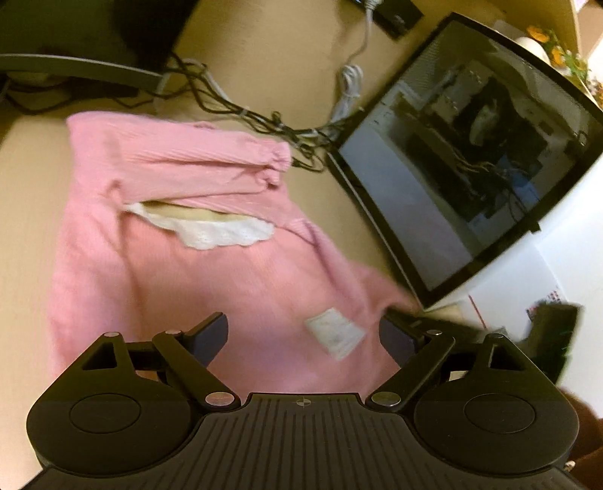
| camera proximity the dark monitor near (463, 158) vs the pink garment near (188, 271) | pink garment |
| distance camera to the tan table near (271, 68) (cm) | 41.5 |
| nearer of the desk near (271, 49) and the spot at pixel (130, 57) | spot at pixel (130, 57) |
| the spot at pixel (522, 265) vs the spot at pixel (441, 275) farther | spot at pixel (522, 265) |
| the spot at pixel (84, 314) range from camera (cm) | 13.9 |
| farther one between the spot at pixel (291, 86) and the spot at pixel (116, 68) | spot at pixel (291, 86) |
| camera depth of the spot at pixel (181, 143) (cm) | 25.5 |
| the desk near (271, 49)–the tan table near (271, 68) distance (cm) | 3.6 |
